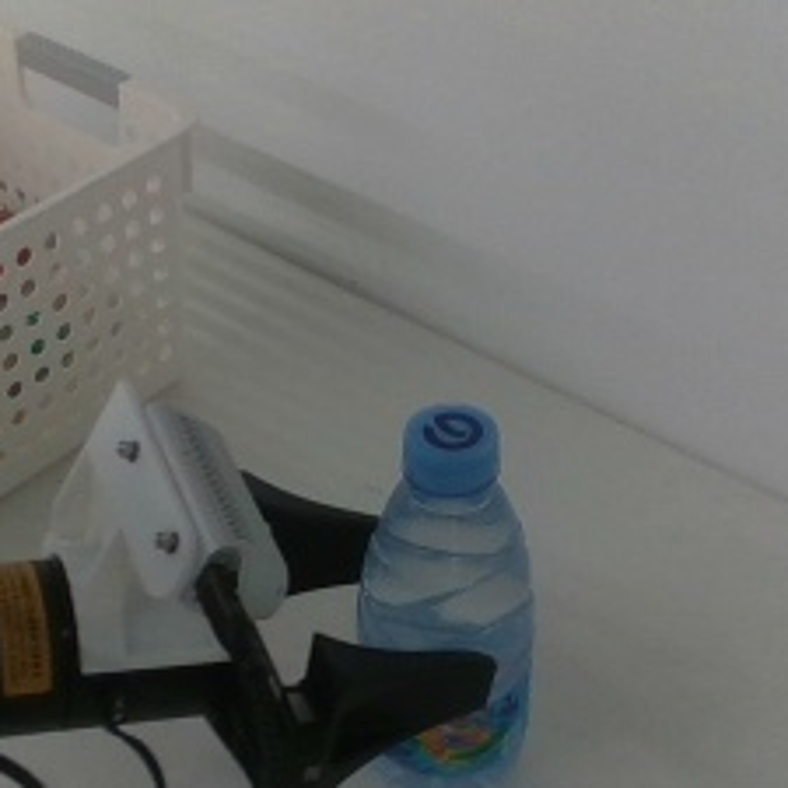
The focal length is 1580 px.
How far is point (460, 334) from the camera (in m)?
0.817
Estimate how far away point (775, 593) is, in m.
0.713
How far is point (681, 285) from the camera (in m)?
0.692
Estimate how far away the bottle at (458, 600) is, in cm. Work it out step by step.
True size ≈ 6.0 cm
Edge pixels: (358, 600), (534, 600)
Apparent size = 534 - 358 = 176 px
Depth = focal length * true size / apparent size = 1580 * 6.0 / 176 = 53.9 cm
